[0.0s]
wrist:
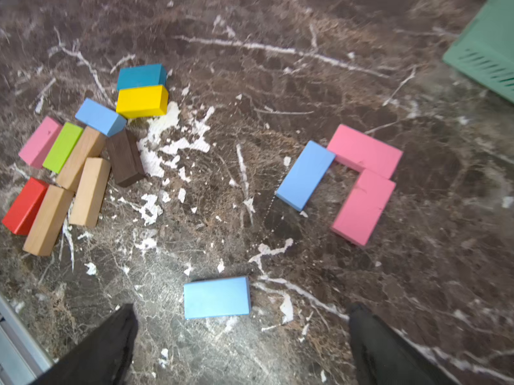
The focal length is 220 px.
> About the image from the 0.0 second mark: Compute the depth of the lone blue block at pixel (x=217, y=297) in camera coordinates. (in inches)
7.7 inches
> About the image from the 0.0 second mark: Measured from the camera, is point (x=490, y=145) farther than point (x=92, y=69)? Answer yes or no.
No
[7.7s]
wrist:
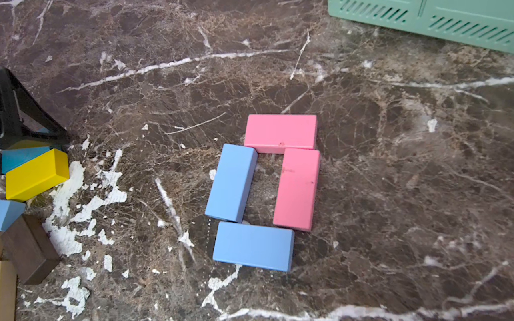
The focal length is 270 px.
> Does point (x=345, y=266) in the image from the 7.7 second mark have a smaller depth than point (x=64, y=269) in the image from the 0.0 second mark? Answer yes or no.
Yes
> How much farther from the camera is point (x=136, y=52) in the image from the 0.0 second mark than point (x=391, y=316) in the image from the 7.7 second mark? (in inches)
4.8 inches
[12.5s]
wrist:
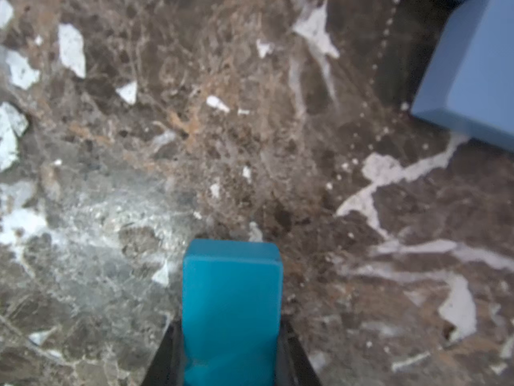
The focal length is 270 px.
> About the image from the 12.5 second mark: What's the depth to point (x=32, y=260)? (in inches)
3.7 inches
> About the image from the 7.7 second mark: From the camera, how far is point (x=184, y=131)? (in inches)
10.9 inches
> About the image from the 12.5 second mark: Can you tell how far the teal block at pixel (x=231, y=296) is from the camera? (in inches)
3.2 inches
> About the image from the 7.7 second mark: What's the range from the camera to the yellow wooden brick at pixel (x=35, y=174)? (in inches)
11.4 inches
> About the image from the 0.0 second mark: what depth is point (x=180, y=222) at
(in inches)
9.1 inches
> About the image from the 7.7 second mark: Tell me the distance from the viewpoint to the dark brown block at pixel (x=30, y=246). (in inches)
10.2 inches
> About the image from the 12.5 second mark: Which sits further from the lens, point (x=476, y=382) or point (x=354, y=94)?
Point (x=476, y=382)
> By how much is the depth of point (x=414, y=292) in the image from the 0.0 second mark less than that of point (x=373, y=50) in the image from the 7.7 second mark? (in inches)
2.2 inches
